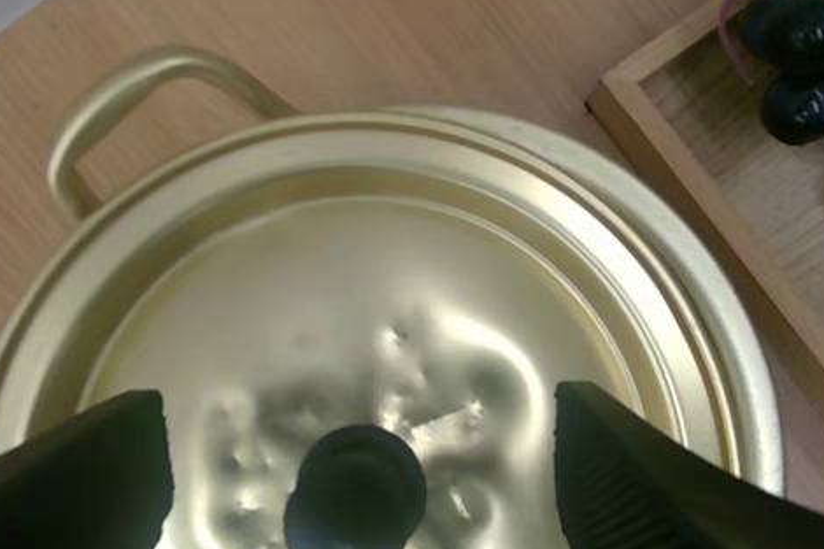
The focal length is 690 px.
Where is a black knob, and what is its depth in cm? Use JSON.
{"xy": [355, 500], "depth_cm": 12.5}
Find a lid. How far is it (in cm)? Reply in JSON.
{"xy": [446, 313], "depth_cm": 15.8}
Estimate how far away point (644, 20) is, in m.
0.23
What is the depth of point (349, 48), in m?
0.24
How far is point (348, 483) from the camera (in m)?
0.13
